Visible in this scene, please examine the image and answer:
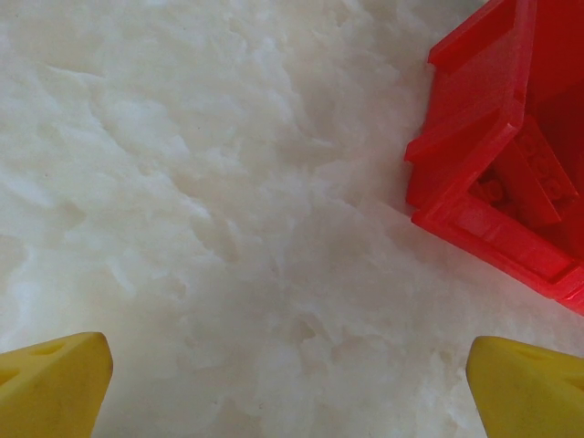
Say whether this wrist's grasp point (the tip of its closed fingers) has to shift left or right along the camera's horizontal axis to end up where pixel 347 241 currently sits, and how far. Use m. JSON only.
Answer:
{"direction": "right", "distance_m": 0.034}

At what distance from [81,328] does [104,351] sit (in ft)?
0.211

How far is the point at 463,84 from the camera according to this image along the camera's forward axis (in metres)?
0.228

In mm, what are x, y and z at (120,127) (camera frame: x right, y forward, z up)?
(-78, 169, 45)

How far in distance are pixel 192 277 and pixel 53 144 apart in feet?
0.278

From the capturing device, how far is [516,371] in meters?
0.076

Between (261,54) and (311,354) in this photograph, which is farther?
(261,54)

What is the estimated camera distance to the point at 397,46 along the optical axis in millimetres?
262

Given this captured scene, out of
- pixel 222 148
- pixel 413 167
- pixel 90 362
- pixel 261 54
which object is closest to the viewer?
pixel 90 362

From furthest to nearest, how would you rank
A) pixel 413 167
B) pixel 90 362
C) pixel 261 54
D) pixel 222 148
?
pixel 413 167, pixel 261 54, pixel 222 148, pixel 90 362

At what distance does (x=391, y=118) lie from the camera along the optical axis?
0.796ft

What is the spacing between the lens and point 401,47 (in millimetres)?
264

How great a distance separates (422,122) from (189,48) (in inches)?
6.42

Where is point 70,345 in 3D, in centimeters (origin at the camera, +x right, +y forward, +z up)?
(-5.0, 8.2, -2.8)

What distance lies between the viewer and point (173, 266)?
0.165 meters

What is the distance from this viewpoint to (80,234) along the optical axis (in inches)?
5.99

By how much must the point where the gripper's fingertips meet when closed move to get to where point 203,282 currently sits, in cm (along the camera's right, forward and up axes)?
(-3.9, 7.5, 0.6)

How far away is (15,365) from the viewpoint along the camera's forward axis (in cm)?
7.2

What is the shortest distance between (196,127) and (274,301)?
97mm

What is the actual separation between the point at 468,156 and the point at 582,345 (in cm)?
20.6

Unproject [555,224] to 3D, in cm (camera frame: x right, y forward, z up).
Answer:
(18.0, 23.8, -0.1)

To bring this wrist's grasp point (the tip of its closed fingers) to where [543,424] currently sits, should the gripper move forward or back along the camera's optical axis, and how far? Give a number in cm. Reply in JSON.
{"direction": "back", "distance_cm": 2.5}

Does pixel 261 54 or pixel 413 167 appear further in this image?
pixel 413 167

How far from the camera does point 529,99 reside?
273 mm

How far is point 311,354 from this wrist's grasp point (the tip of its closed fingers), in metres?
0.095

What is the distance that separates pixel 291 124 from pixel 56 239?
0.133 m
